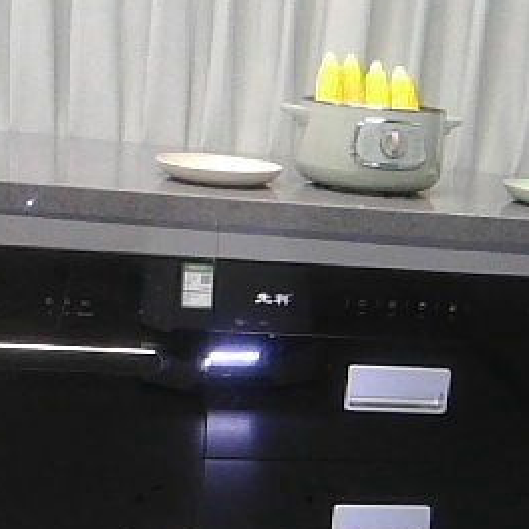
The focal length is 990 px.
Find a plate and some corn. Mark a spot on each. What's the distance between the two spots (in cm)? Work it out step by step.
Plate: at (218, 167), depth ≈ 159.6 cm
Corn: at (365, 81), depth ≈ 169.6 cm
Offset across the image ≈ 29.0 cm
Depth offset = 169.6 - 159.6 = 10.0 cm
Distance = √(offset across the image² + depth offset²) = √(29.0² + 10.0²) = 30.7 cm
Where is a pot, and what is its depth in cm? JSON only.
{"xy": [371, 147], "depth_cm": 150.9}
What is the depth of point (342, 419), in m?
1.543
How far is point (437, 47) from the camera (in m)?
2.014
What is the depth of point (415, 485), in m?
1.595
